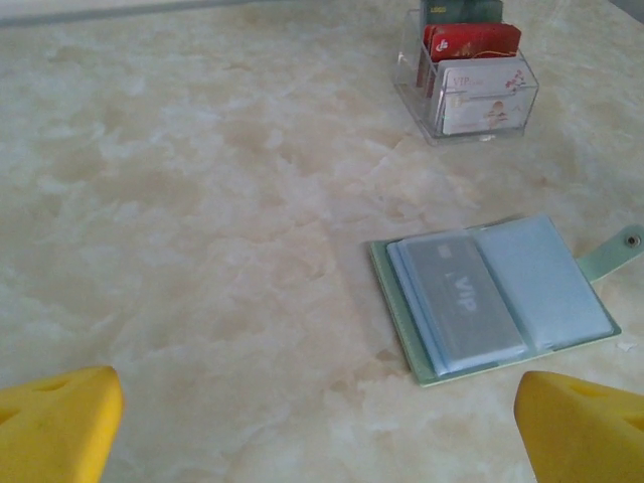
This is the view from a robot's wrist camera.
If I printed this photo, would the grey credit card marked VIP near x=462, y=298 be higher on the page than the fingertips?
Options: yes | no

yes

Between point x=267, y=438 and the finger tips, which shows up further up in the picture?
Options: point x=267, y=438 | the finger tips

the finger tips

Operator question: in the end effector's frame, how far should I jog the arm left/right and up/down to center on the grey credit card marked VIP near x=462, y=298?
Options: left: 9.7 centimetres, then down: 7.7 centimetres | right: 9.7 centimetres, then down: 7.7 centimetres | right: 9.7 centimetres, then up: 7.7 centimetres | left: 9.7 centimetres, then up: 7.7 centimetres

right: 9.7 centimetres, then down: 7.7 centimetres

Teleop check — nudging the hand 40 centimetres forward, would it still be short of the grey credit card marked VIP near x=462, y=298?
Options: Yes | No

No

